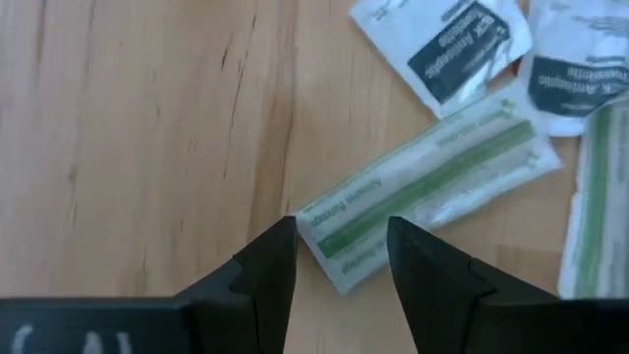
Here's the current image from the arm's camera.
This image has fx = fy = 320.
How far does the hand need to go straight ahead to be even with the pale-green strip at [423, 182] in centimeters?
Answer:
1.1
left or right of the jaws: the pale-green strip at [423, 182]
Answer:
right
